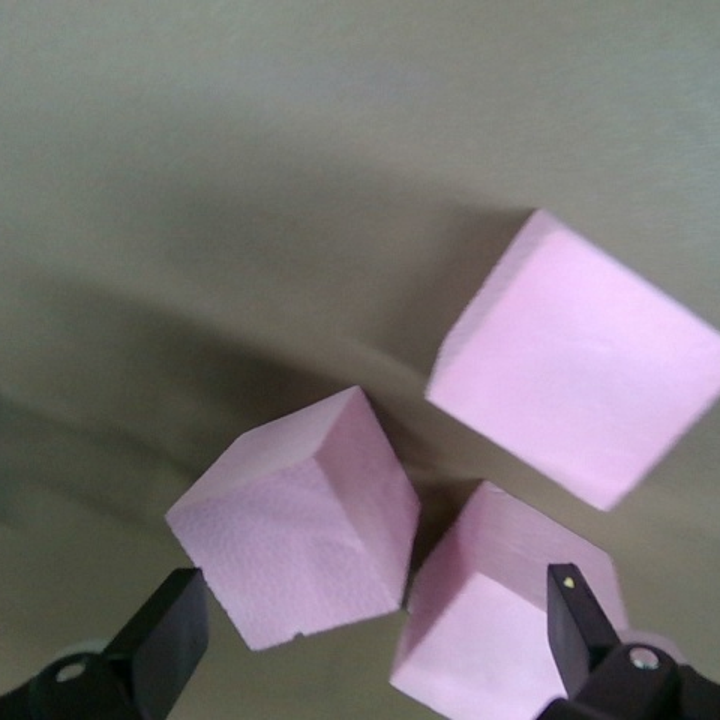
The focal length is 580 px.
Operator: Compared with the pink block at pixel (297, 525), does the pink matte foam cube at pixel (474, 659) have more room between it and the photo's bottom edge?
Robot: No
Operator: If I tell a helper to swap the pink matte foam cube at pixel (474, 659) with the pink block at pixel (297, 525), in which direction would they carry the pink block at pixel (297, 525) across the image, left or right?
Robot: Right
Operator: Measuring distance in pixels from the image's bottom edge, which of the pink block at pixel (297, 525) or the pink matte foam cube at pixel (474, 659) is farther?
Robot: The pink block
